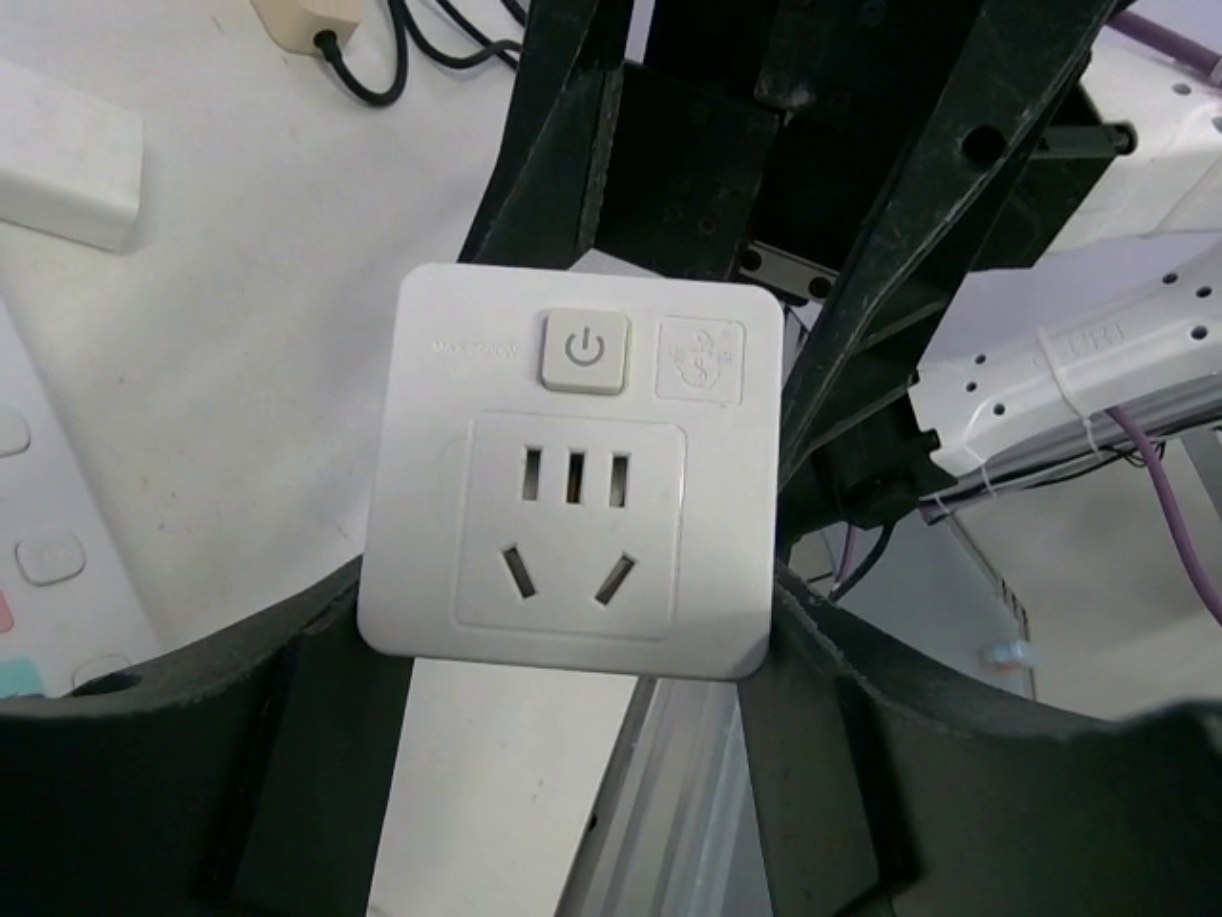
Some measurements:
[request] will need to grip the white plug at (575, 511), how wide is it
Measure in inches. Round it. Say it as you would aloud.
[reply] two inches
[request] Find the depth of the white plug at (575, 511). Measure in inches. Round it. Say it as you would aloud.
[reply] four inches
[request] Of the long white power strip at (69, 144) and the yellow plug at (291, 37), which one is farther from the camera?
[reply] the yellow plug
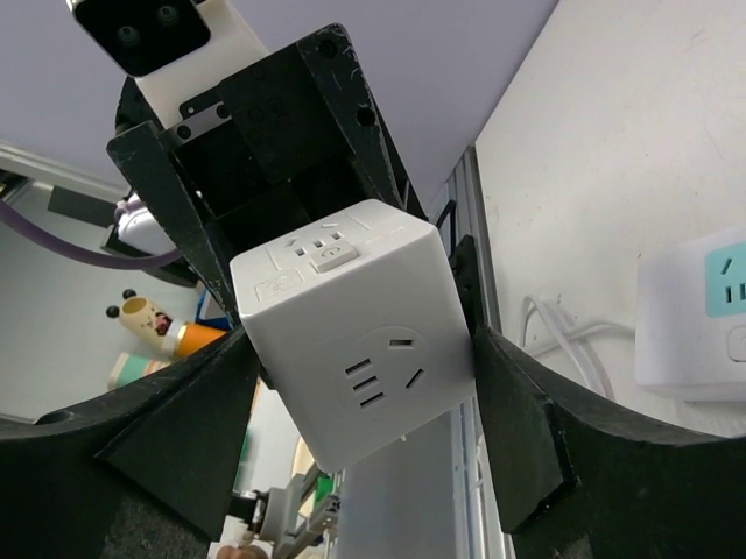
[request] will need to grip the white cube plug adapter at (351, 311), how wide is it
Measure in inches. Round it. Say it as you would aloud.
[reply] two inches
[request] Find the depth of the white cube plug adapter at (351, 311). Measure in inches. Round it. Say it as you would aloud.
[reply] five inches
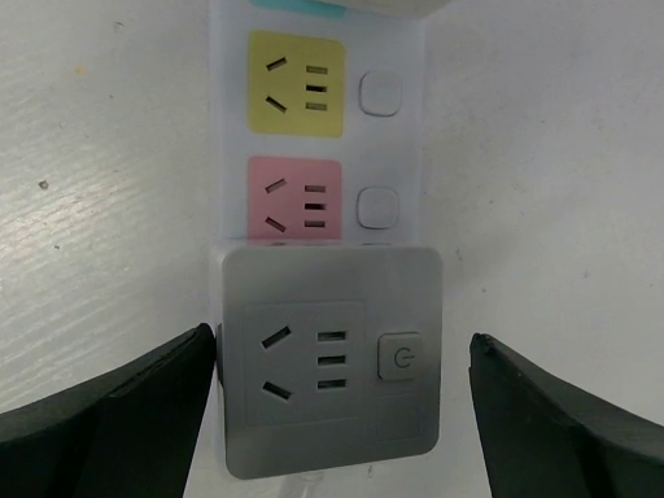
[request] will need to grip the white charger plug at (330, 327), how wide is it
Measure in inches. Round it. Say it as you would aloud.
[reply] two inches
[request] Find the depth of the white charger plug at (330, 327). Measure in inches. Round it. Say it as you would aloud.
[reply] five inches
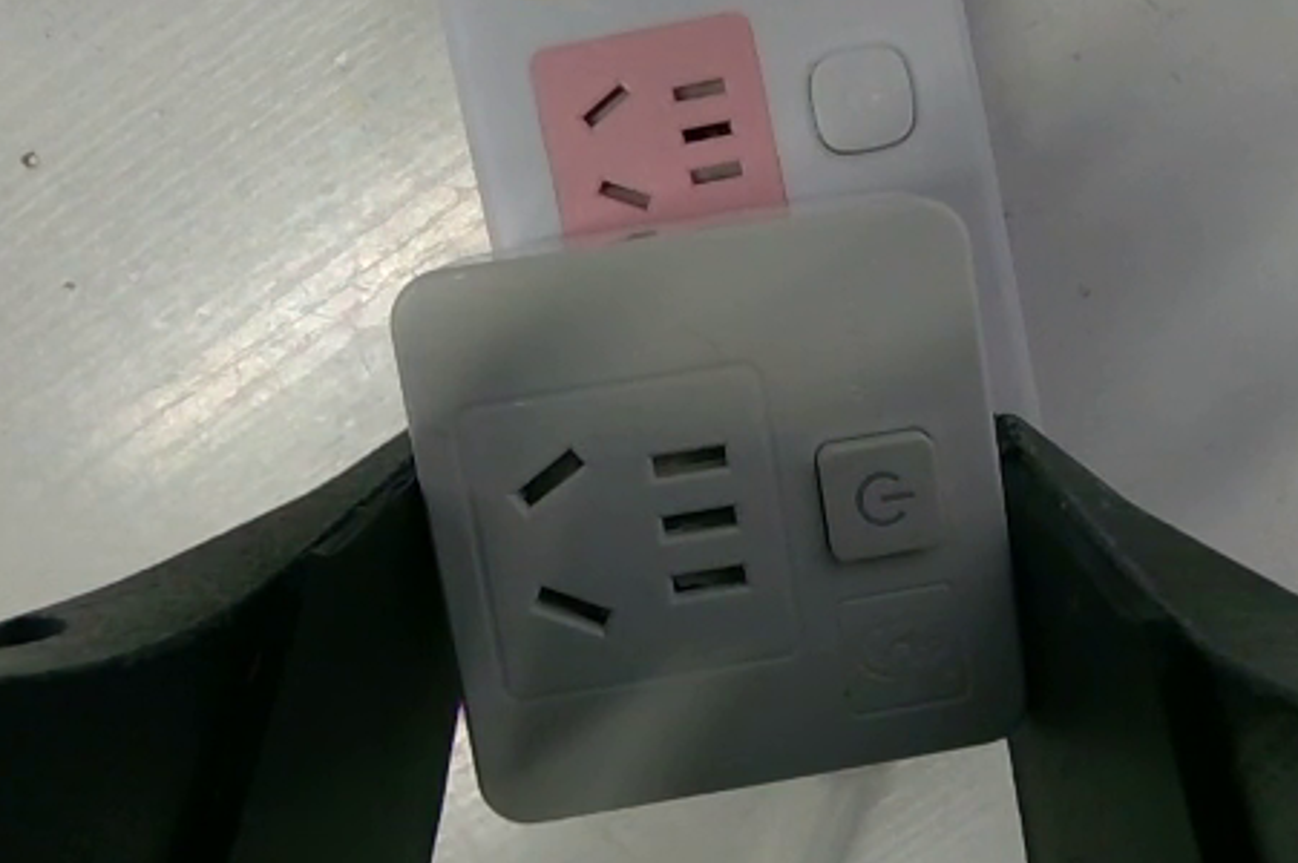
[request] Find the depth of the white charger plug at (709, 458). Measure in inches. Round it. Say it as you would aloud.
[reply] four inches
